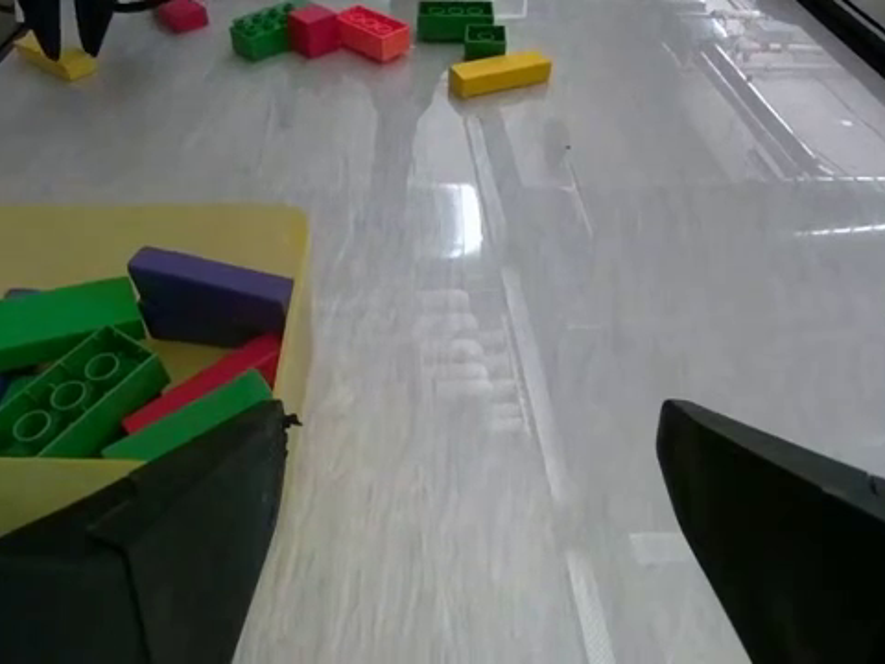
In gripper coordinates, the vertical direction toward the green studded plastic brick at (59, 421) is down.
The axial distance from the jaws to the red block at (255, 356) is 14.5 cm.
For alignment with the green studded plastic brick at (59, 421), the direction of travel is left.
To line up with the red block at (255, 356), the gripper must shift left.
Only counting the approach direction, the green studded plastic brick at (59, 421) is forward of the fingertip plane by 11.8 cm.
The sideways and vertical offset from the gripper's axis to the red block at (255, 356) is 7.6 cm to the left and 4.5 cm down.
